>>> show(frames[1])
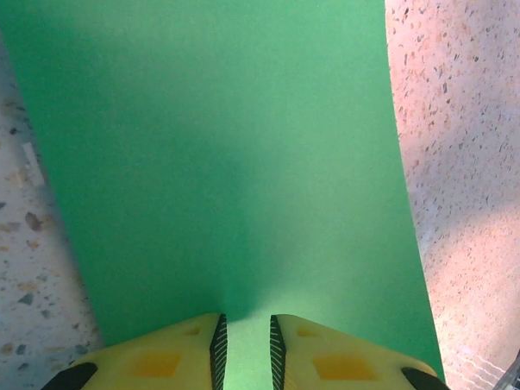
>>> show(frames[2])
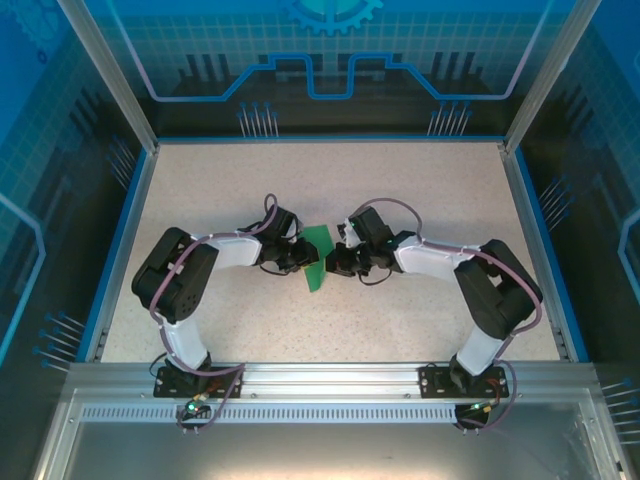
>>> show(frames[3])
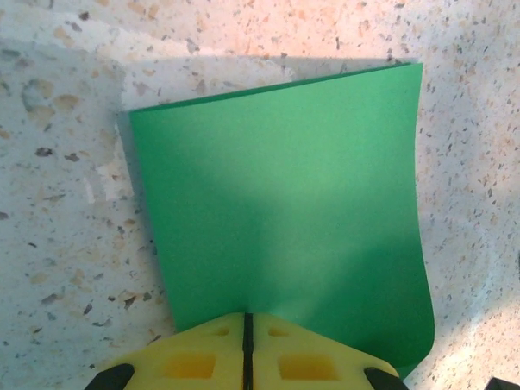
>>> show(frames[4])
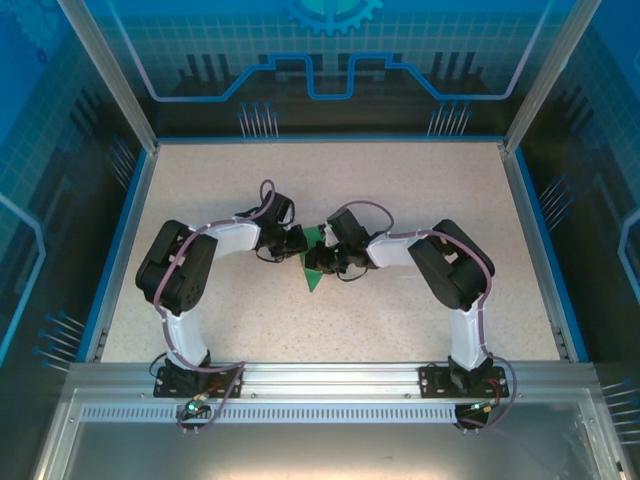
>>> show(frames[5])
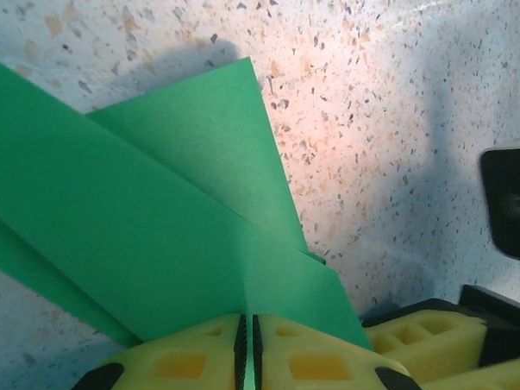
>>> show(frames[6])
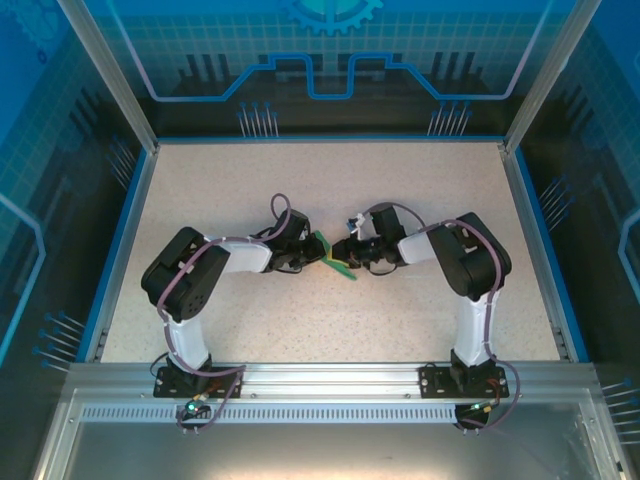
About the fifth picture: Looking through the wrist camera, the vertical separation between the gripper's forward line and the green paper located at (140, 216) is 38mm up.
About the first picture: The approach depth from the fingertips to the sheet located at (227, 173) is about 8mm.
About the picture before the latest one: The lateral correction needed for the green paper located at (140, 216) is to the left.
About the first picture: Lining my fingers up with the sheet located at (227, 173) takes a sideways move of 5mm left.
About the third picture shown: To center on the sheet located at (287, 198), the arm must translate right.
